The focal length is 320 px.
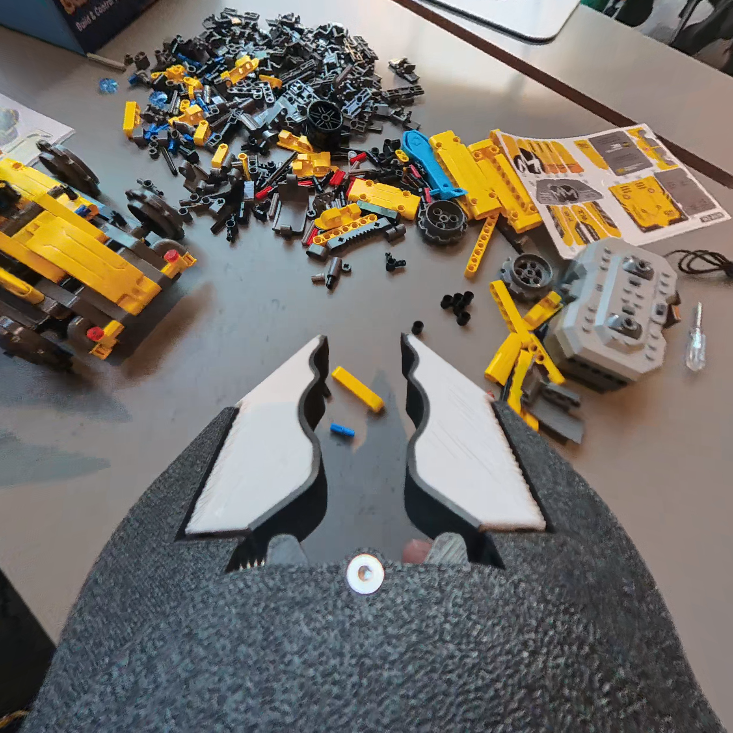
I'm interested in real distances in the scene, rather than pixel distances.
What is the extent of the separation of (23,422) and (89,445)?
0.044m

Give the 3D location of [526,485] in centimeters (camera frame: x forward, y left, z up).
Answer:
(7.0, -3.6, -2.7)

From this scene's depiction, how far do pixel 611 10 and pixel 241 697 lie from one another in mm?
2306

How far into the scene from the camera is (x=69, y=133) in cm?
27.8

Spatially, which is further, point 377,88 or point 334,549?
point 377,88

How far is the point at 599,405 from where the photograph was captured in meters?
0.216

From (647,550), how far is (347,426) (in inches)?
7.59

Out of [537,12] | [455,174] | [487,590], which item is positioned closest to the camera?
[487,590]

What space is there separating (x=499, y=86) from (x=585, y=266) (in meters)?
0.249

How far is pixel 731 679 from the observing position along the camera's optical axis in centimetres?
16.4

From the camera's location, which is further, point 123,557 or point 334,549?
point 334,549

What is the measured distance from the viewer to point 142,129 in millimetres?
276

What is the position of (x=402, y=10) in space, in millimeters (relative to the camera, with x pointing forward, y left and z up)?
(374, -44, 410)

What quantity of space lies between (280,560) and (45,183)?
0.948 feet

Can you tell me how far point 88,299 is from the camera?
0.186m

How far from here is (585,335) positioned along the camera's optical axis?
0.196 meters

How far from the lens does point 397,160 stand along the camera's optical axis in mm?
283

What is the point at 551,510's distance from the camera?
2.56 inches

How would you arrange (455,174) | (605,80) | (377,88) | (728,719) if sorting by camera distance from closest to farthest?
(728,719), (455,174), (377,88), (605,80)

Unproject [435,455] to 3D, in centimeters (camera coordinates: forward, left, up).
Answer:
(7.8, -1.7, -2.2)

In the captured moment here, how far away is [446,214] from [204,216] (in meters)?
0.195

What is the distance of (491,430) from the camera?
0.278 feet

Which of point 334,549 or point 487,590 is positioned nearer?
point 487,590
